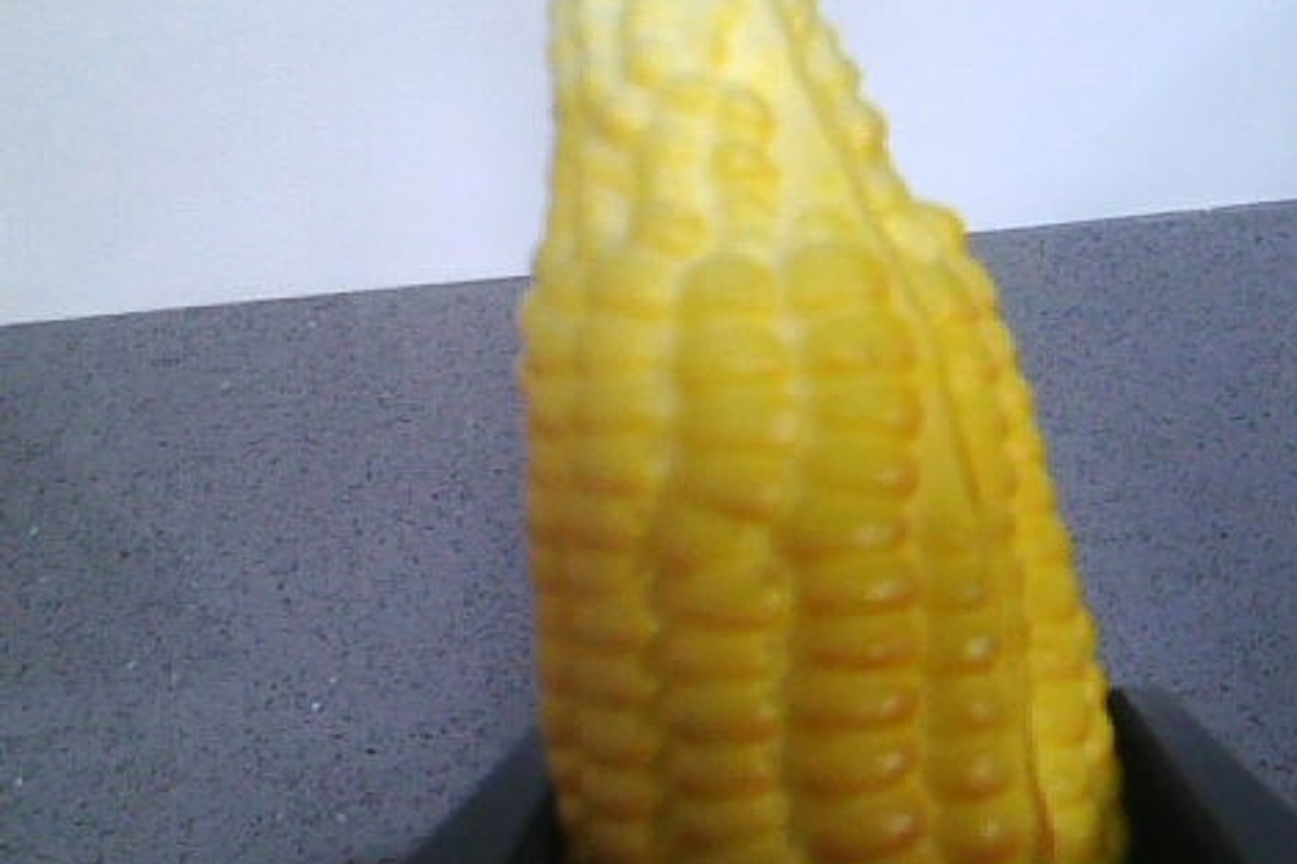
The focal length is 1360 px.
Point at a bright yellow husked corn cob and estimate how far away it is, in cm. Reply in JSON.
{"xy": [832, 754], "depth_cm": 8.9}
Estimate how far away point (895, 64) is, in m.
0.559
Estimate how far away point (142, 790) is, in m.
0.464
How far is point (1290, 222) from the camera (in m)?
0.642
